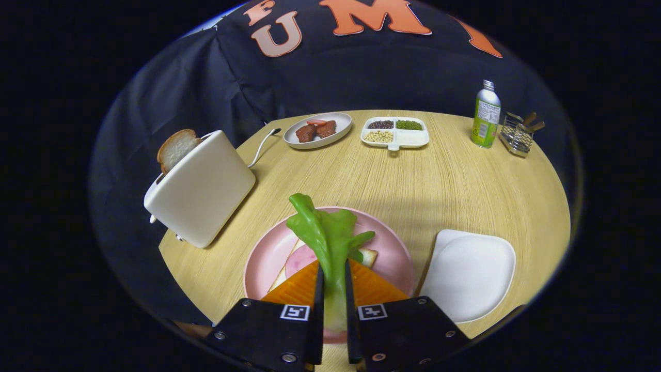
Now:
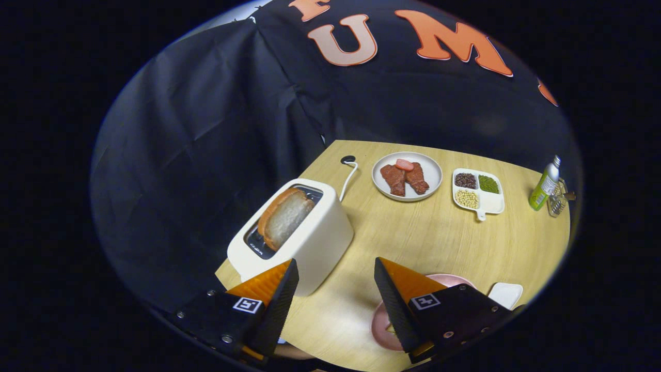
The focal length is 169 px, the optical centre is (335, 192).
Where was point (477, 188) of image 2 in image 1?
[392, 128]
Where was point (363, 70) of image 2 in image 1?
[292, 56]
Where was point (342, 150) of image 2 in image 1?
[273, 127]
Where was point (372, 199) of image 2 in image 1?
[282, 154]
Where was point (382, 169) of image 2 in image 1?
[297, 130]
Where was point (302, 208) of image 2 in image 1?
[191, 144]
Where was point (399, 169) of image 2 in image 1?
[309, 125]
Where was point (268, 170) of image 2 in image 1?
hidden
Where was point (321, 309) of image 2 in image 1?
[218, 258]
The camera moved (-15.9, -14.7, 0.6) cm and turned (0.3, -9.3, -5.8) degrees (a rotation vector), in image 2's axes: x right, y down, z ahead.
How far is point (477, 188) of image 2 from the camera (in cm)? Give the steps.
In image 1: (392, 128)
Lens distortion: too large to triangulate
Depth by eye ≈ 33.5 cm
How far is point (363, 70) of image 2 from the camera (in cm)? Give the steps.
In image 1: (292, 56)
Lens distortion: too large to triangulate
Depth by eye ≈ 52.1 cm
